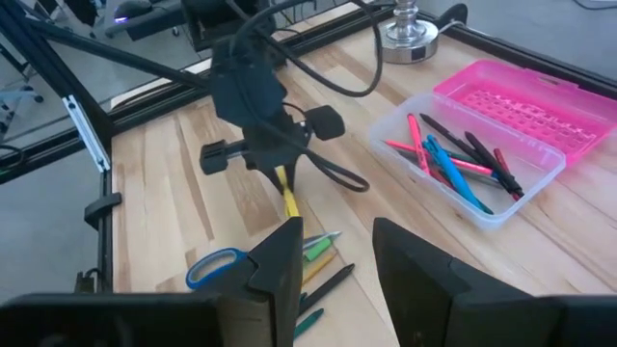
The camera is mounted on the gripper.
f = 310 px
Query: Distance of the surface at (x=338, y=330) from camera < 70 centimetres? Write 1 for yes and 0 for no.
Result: 1
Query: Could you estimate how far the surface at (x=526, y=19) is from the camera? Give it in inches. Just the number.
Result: 92.1
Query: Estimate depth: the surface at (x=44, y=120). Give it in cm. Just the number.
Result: 270.6
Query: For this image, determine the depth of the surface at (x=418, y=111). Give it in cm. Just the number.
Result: 49.4
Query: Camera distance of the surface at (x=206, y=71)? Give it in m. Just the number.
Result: 0.739
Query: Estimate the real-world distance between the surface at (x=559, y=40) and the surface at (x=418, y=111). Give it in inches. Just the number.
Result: 91.7
